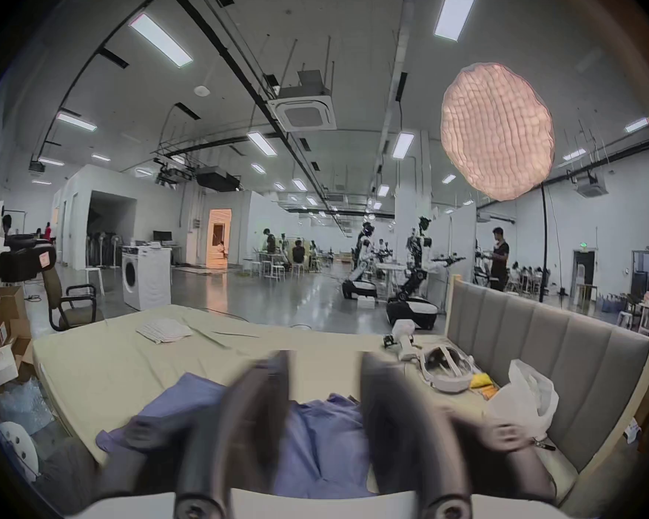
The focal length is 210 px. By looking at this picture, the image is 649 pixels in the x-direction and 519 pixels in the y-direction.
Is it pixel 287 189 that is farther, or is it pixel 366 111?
pixel 287 189

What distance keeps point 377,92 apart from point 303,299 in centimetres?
549.5

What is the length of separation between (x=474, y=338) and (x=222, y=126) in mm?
8386

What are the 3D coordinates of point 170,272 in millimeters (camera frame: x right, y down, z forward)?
(-2228, 178, 2502)

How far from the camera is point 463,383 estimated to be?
55.0cm

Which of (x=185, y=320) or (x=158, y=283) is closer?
(x=185, y=320)

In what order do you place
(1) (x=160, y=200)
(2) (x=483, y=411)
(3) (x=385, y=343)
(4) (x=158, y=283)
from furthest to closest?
(1) (x=160, y=200), (4) (x=158, y=283), (3) (x=385, y=343), (2) (x=483, y=411)

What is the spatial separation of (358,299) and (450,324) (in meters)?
2.67

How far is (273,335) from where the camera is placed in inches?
42.00

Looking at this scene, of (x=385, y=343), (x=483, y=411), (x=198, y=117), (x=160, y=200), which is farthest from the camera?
(x=160, y=200)

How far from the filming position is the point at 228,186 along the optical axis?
7067 mm

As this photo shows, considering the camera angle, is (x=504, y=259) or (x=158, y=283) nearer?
(x=158, y=283)

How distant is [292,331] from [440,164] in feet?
27.69

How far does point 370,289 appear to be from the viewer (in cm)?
405.1

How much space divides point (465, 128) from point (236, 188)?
25.812 ft

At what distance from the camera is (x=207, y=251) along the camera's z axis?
23.986ft

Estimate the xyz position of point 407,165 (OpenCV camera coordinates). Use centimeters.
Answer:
(268.9, -306.5, 603.1)

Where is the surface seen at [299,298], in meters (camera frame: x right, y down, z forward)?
(-0.494, 0.762, 4.022)

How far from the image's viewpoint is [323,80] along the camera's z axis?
4074mm

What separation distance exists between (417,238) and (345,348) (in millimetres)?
2143

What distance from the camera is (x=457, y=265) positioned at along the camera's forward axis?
2.85m

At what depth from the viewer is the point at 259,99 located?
2.97 metres

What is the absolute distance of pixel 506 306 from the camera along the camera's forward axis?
60.0 cm
